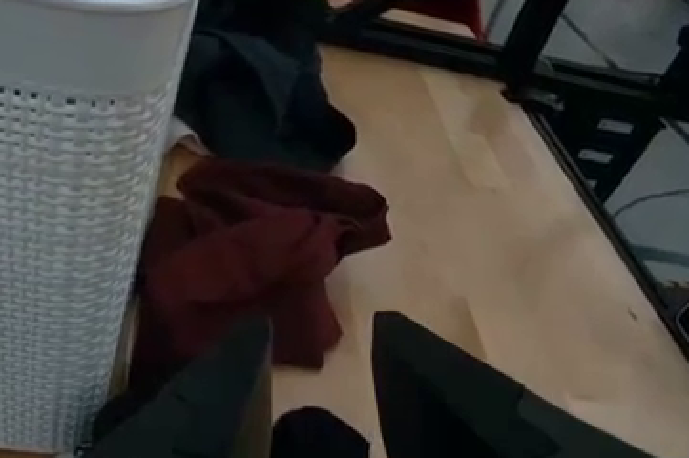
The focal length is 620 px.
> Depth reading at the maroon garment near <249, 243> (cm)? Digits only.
33.0
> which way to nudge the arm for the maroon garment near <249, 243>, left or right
left
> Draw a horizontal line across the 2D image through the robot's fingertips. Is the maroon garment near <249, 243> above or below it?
above
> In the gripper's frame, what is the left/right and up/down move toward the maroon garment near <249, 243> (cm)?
left by 2.1, then down by 6.2
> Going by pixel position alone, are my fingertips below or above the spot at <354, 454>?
above
